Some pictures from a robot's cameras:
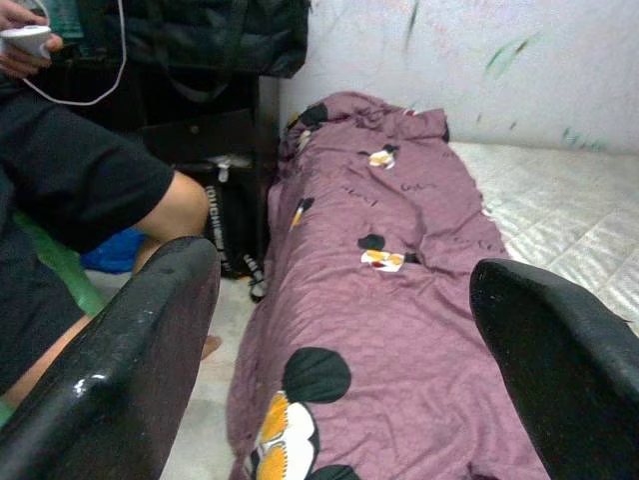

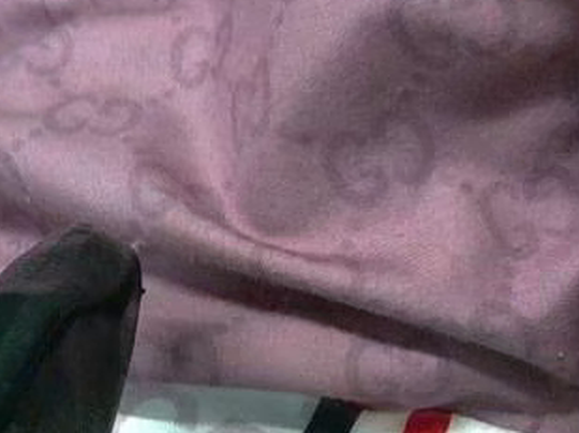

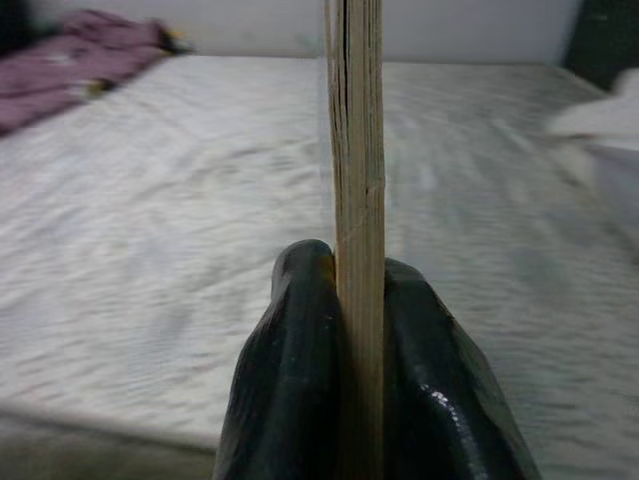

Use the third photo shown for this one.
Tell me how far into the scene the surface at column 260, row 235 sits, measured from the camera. 502mm
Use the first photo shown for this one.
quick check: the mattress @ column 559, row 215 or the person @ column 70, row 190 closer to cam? the person
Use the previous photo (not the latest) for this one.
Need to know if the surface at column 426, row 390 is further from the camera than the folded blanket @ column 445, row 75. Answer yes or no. yes
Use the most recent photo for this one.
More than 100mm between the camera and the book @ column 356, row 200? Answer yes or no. no
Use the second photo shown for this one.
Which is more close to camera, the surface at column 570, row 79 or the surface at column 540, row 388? the surface at column 570, row 79
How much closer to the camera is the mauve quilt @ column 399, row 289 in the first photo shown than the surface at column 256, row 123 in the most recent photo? 123mm
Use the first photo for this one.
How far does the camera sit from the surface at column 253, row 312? 1196mm
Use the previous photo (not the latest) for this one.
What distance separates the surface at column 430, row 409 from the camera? 139mm
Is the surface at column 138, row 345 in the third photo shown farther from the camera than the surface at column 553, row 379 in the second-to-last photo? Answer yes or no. yes
